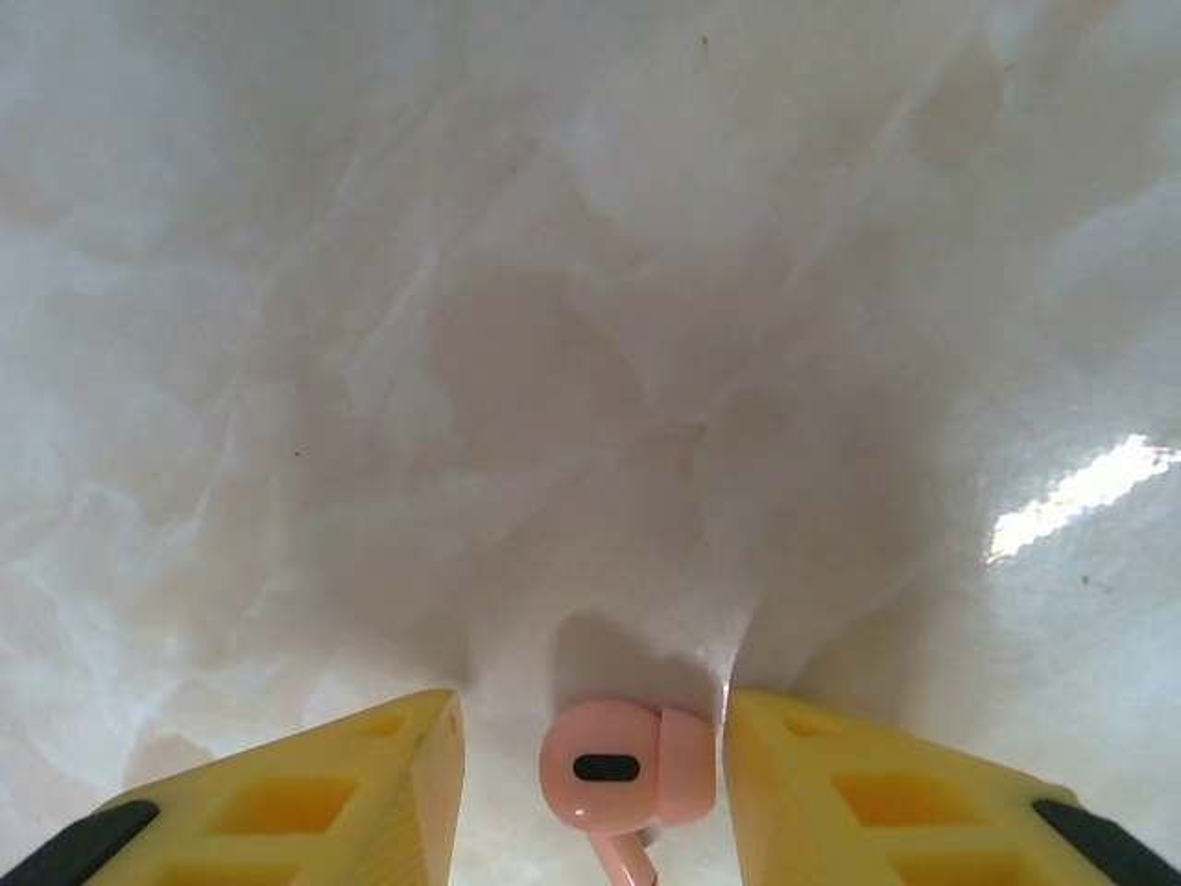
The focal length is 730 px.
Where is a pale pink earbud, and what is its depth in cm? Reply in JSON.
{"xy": [624, 766], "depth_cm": 8.4}
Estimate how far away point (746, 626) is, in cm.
8.7
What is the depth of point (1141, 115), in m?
0.061
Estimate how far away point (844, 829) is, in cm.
5.9
